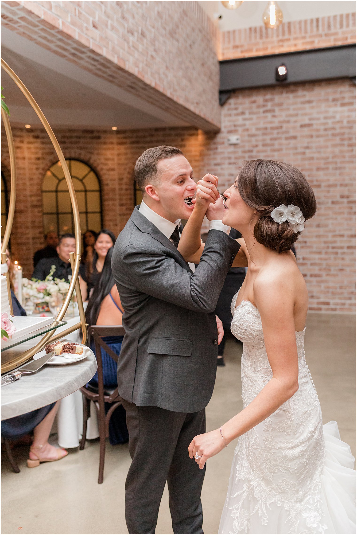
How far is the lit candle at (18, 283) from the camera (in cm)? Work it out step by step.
Endpoints: (17, 262), (18, 301)
Actual size ~ 33.1 cm
Apparent size = sqrt((18 - 17)**2 + (301 - 262)**2) = 39 px
Focal length ~ 430 px
Depth = focal length * actual size / apparent size = 430 * 33.1 / 39 = 364.9 cm
